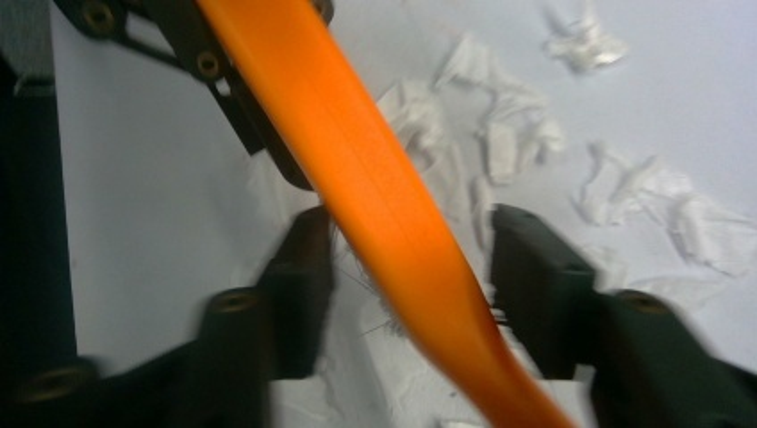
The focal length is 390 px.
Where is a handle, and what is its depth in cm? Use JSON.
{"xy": [375, 205], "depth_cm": 7.9}
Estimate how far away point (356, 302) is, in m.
0.184
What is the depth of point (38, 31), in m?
0.209
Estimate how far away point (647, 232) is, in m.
0.214
